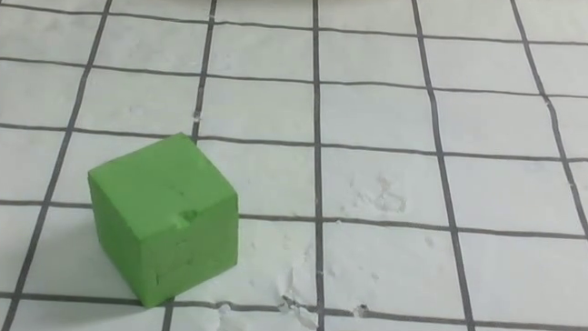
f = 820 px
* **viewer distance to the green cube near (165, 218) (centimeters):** 24.0
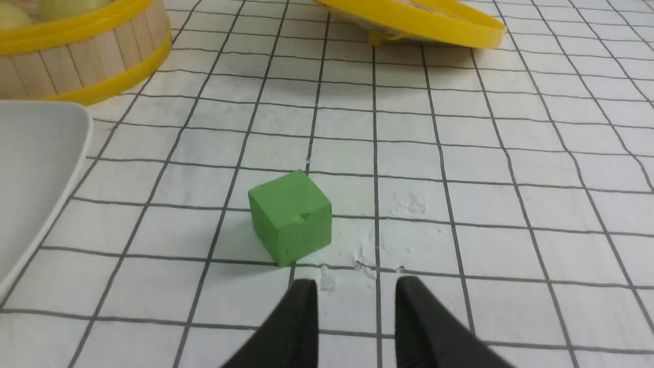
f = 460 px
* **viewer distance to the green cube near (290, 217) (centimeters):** 24.3
